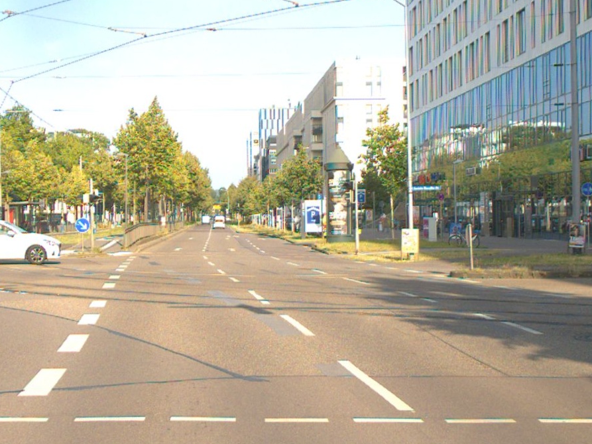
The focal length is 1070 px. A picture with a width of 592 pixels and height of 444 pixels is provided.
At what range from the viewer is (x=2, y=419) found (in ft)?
26.1

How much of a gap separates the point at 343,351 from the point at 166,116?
2555 inches

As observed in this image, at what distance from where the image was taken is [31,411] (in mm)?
8315

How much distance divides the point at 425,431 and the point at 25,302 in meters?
12.5

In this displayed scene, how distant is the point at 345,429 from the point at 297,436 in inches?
17.2

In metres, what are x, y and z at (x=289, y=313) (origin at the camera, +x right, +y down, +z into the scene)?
(-0.11, 1.34, 16.50)

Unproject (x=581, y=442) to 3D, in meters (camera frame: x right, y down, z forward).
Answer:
(1.94, 1.43, 7.43)

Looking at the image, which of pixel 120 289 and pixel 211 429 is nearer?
pixel 211 429

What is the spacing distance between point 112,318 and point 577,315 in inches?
278

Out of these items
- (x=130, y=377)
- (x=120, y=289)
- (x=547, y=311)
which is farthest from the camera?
(x=120, y=289)

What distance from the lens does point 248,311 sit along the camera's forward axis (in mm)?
16998

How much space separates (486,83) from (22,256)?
50182 millimetres

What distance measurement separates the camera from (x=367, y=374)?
10402 mm

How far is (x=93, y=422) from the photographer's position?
7.85 meters

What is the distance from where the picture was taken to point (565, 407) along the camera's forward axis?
28.4 feet

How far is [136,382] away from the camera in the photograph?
32.0ft

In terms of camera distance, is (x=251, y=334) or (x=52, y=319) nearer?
(x=251, y=334)

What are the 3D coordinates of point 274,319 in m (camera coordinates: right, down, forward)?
(-0.32, 1.34, 15.40)

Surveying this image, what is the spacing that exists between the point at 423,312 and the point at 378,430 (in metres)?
9.25

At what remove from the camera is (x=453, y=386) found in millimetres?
9761

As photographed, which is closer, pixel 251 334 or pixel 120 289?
pixel 251 334

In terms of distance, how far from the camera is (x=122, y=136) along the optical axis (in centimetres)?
6405

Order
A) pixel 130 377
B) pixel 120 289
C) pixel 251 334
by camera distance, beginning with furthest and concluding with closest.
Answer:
pixel 120 289 > pixel 251 334 > pixel 130 377
